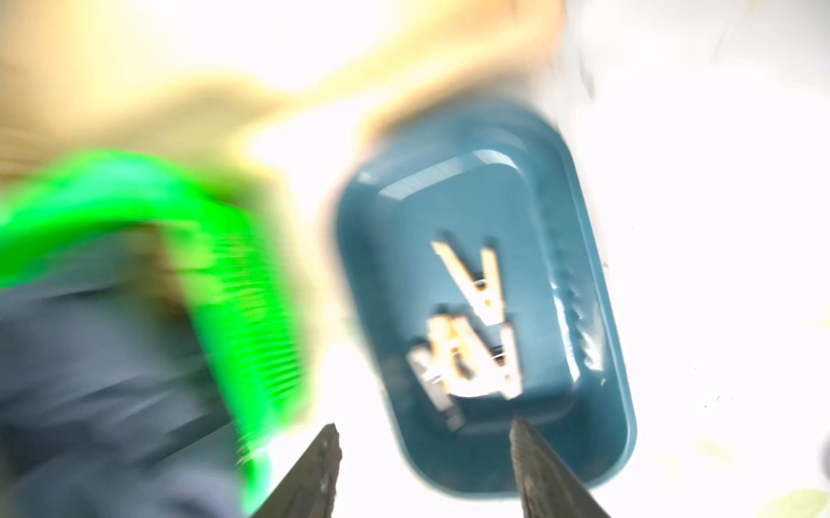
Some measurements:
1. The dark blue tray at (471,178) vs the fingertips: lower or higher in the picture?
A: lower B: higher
B
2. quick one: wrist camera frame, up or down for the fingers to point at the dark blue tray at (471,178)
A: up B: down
A
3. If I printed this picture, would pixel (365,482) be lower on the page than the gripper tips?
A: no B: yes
B
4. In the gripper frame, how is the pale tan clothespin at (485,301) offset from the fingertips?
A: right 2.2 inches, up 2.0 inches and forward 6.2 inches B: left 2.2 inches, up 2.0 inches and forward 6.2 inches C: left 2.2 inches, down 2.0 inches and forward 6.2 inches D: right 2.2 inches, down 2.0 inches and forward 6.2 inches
D
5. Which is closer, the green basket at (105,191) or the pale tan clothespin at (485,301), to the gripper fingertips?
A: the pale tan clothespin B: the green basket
A
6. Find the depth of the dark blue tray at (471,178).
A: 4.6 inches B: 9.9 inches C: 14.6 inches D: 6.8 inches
B
